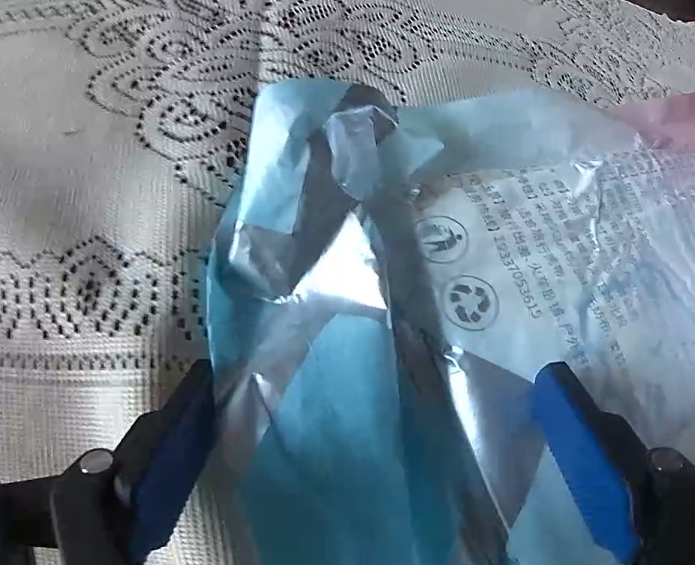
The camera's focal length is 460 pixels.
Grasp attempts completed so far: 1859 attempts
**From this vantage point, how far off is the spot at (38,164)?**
Approx. 131 mm.

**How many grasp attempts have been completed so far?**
So far, 1859 grasp attempts have been completed.

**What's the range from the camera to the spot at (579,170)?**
Approx. 172 mm.

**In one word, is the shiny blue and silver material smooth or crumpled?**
Crumpled

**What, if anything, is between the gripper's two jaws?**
Part of a shiny plastic wrapper is between the jaws, which are spread apart.

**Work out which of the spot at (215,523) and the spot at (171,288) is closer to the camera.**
The spot at (215,523).

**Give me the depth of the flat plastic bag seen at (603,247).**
Approx. 160 mm.

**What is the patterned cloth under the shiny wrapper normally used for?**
It is normally used to cover and decorate a surface such as a table.

